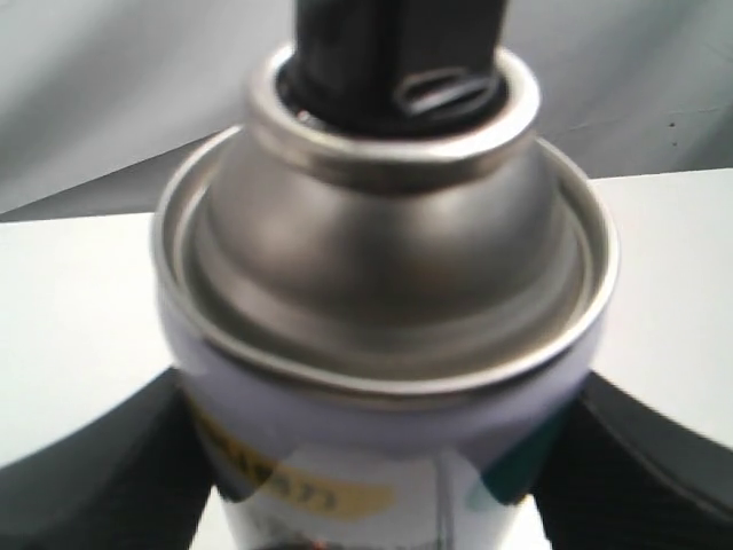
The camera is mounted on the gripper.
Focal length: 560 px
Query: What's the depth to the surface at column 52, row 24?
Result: About 498 mm
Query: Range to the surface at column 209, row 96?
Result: About 590 mm
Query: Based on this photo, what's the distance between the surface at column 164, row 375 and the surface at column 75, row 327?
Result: About 253 mm
